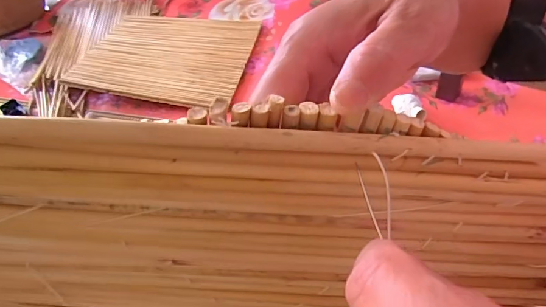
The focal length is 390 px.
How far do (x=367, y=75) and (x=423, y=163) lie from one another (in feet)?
0.151

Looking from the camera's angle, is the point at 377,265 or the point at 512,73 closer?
the point at 377,265

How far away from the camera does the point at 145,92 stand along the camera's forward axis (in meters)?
1.071

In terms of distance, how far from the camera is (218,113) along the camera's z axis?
0.145 meters

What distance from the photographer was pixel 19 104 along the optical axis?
1.152 m

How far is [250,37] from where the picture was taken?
1.243m

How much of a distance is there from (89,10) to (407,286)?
5.407 feet

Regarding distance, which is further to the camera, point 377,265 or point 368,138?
point 368,138

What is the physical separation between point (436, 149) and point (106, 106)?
111.7cm

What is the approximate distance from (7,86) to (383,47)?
1.406 metres

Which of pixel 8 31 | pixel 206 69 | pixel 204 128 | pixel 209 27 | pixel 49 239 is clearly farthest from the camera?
pixel 8 31

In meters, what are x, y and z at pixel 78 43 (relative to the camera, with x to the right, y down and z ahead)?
(-0.622, -0.352, 1.246)

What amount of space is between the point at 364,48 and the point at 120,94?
1.045 metres

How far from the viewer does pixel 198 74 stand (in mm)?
1123

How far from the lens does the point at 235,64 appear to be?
1.161m

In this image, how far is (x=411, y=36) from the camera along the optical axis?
0.150 m

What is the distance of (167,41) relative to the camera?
1239 mm

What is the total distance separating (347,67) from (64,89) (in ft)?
3.837

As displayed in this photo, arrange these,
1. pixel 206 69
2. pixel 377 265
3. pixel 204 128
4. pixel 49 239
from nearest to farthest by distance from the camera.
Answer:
1. pixel 377 265
2. pixel 204 128
3. pixel 49 239
4. pixel 206 69

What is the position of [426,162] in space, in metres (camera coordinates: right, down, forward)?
(0.064, 0.004, 0.161)

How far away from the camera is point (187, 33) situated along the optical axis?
1.269 m

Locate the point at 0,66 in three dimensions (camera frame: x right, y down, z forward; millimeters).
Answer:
(-838, -268, 1203)

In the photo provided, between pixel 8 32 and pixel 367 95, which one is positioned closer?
pixel 367 95
